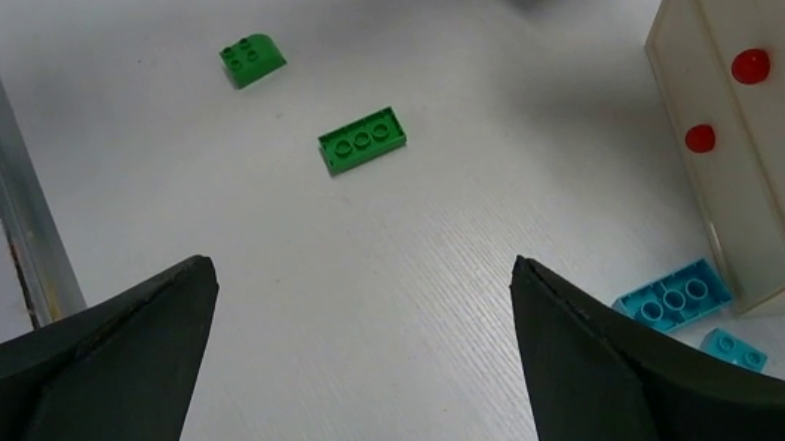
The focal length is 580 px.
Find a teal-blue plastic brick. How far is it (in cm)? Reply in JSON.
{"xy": [692, 293], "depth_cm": 37.4}
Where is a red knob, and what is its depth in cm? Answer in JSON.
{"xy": [751, 64], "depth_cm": 30.7}
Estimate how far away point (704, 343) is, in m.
0.367
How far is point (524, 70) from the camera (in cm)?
47.7
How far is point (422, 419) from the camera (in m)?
0.374
